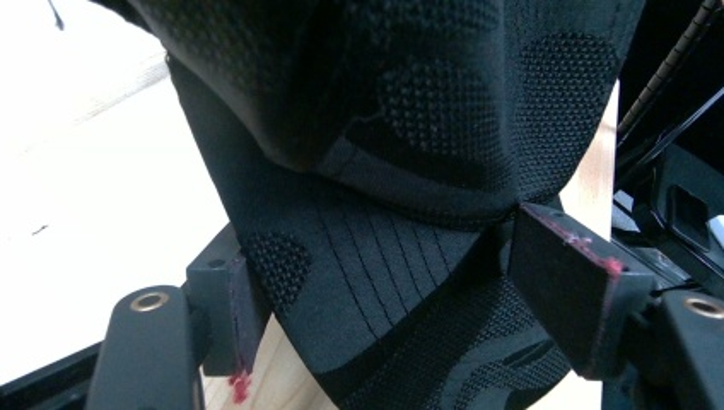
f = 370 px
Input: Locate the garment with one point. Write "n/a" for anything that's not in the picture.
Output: (402, 257)
